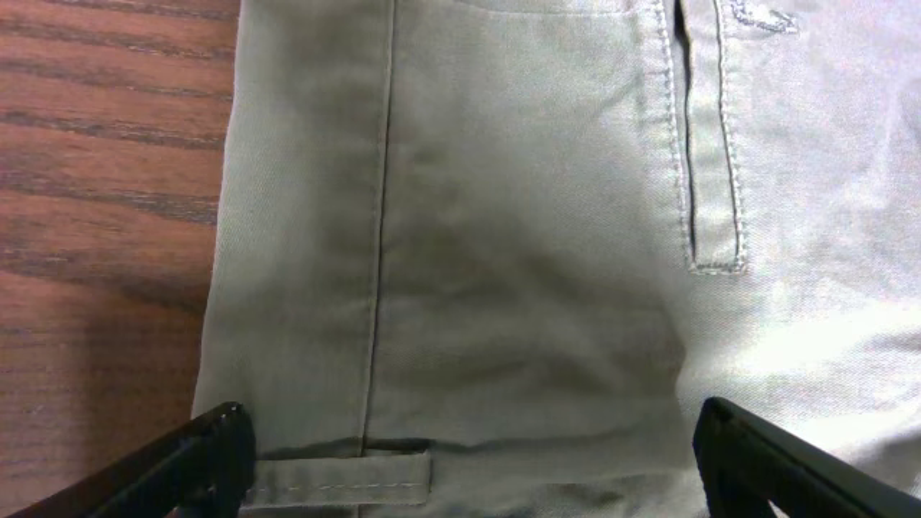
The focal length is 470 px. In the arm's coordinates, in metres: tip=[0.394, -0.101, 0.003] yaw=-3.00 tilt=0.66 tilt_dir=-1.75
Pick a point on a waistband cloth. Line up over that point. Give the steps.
Waistband cloth: at (502, 288)
Where the gripper would land: (449, 416)
Gap right in the picture ≈ 0.012 m
Gap up in the picture ≈ 0.030 m
Picture right, in the arm's axes = (cos(yaw), sin(yaw)) = (cos(-3.00), sin(-3.00)) = (-0.990, -0.141)
Picture up, in the arm's axes = (-sin(yaw), cos(yaw)) = (0.141, -0.990)
Move = gap right × picture right + gap up × picture up = 0.012 × (-0.990, -0.141) + 0.030 × (0.141, -0.990) = (-0.008, -0.031) m
Target = tip + move = (0.394, -0.101) + (-0.008, -0.031) = (0.386, -0.132) m
Distance to move = √((-0.008)² + (-0.031)²) = 0.032 m
Lined up already (within 0.02 m)? 0.032 ≥ 0.02, so no
